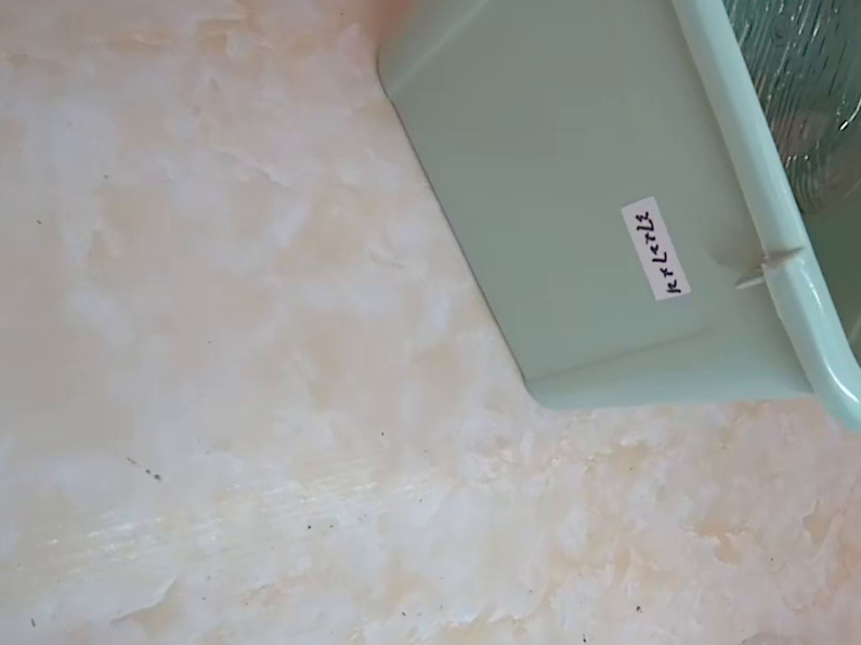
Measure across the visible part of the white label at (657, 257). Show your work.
Real size ≈ 3.8 cm
Edge pixels: (636, 203), (674, 298)
Size in pixels = √((674 - 636)² + (298 - 203)²) = 102 px
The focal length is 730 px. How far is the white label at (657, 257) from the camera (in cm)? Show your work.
Depth = focal length · real size / size in pixels = 730 · 3.8 / 102 = 27.2 cm
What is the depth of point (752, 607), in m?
0.50
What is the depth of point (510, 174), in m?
0.32
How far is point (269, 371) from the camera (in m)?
0.32
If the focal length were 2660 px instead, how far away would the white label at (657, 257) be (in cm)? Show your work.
Depth = focal length · real size / size in pixels = 2660 · 3.8 / 102 = 99.1 cm
